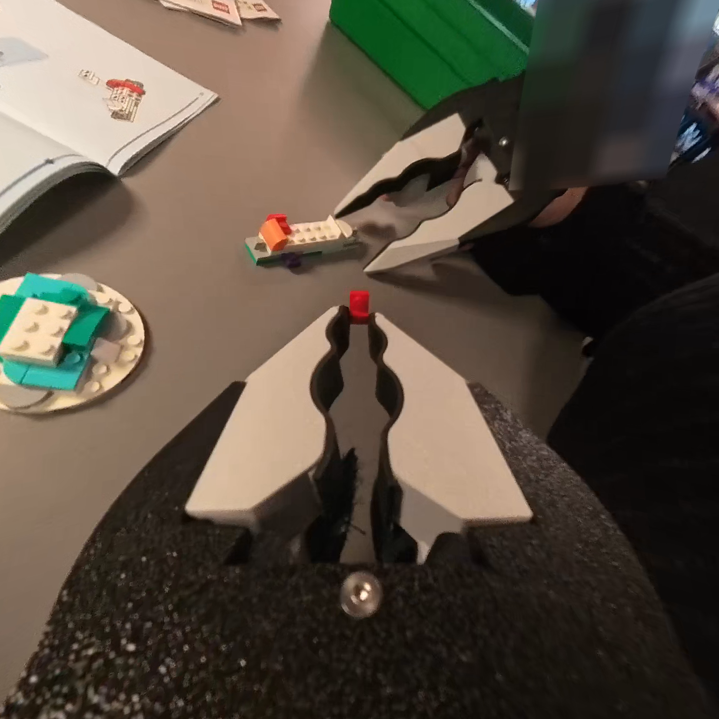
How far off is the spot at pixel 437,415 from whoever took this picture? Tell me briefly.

Close to 8.6 cm.

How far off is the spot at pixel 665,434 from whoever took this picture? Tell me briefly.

Close to 15.7 cm.

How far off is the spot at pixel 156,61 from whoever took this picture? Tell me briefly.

Close to 25.6 cm.

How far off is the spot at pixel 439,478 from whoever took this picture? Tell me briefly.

Close to 7.1 cm.

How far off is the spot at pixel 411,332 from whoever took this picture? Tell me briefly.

Close to 23.6 cm.

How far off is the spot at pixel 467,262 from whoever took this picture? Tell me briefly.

Close to 30.6 cm.

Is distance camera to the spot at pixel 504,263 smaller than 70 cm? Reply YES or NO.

YES.

